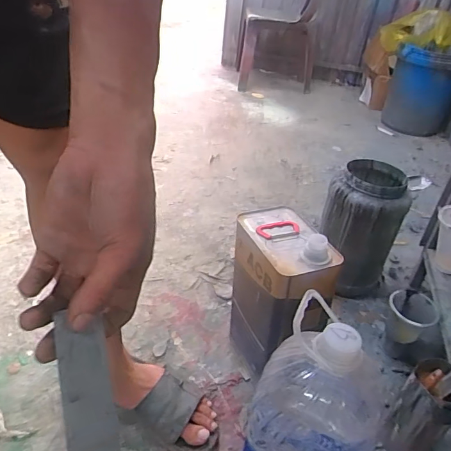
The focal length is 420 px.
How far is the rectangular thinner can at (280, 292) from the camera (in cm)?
75.4
